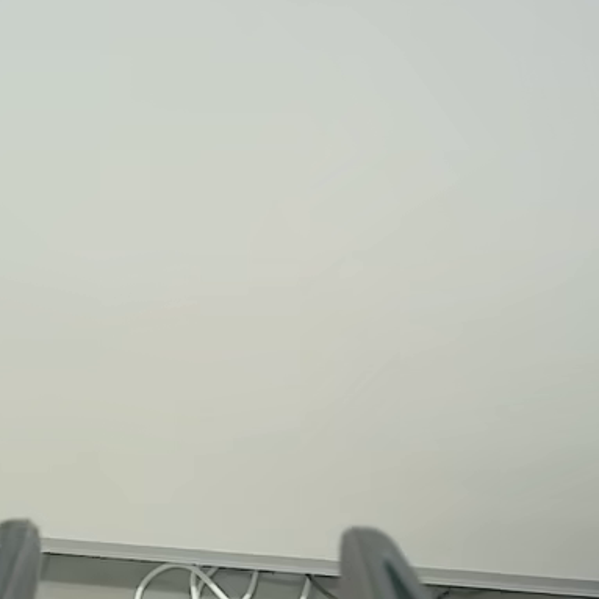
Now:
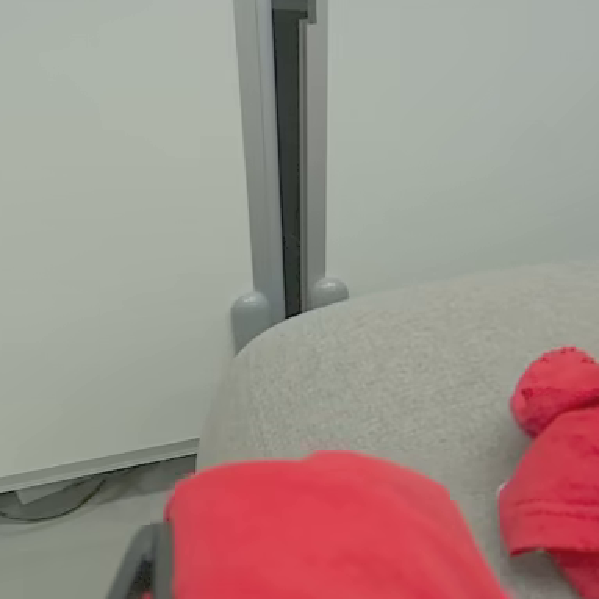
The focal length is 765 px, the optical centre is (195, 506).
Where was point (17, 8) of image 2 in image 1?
[546, 102]
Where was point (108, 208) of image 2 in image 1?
[567, 319]
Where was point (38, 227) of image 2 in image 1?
[483, 324]
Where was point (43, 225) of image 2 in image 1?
[489, 324]
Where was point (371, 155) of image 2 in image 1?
out of view
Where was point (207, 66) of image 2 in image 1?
out of view
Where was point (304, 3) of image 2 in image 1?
out of view
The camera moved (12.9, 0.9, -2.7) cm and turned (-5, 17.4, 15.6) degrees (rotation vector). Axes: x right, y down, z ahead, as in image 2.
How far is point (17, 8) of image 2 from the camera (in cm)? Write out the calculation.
In image 1: (546, 102)
Lens distortion: too large to triangulate
Estimated depth: about 57.7 cm
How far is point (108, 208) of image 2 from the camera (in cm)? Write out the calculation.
In image 1: (567, 319)
Lens distortion: small
With the camera's turn undone = (567, 319) rotated by (5, -17.4, -15.6) degrees = (252, 207)
Shift in x = 252 - 108 = 144 px
Pixels from centre = 252 - 195 = 57 px
Depth = (focal length * move right - pixels from centre * move ahead) / shift = (765 * 12.9 - 57 * (-2.7)) / 144 = (9868.5 - (-153.9)) / 144 = 10022.4 / 144 = 69.6 cm
